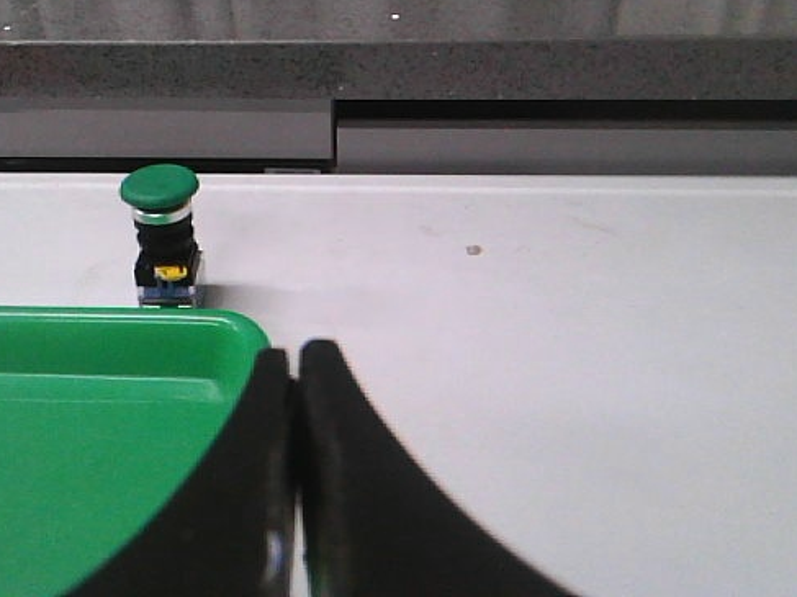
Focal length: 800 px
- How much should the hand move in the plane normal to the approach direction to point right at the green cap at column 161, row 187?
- 2.6 inches left, 2.6 inches down.
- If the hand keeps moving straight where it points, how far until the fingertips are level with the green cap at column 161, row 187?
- 10.5 inches.
